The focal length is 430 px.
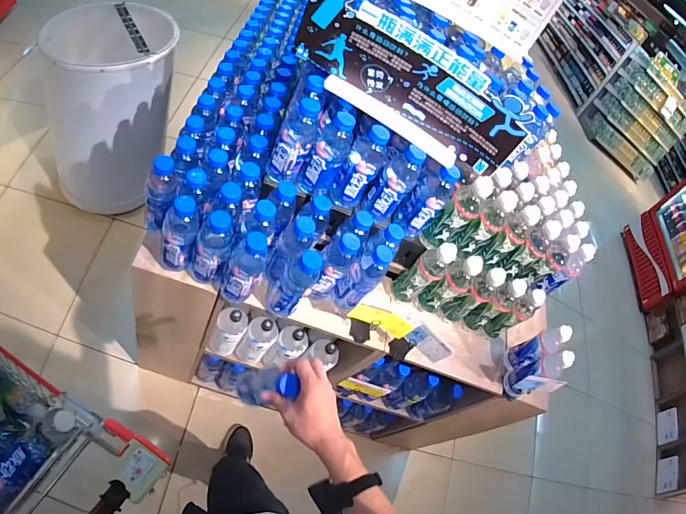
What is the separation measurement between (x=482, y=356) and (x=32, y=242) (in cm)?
167.5

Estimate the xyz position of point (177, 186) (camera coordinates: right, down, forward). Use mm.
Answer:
(-319, -145, 799)

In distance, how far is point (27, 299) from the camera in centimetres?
127.9

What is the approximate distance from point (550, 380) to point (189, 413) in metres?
1.20

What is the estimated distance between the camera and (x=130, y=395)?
1340 mm

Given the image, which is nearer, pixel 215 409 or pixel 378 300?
pixel 378 300

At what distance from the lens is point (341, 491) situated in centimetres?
53.3

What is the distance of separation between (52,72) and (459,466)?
2.14 m

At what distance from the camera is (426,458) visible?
166.4cm

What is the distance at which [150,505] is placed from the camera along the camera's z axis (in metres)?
1.15

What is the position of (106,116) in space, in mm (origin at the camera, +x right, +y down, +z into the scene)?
(-722, -481, 1188)

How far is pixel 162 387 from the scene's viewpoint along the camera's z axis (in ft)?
4.69

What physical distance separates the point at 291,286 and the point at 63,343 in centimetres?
101.1

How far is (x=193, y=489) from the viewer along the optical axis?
4.022ft

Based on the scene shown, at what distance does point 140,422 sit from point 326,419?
1.08 m

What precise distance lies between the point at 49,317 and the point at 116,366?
0.33m

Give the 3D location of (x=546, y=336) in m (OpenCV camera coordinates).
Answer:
(0.533, 0.178, 1.004)

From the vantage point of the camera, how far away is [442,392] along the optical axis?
3.901ft

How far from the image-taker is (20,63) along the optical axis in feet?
5.98
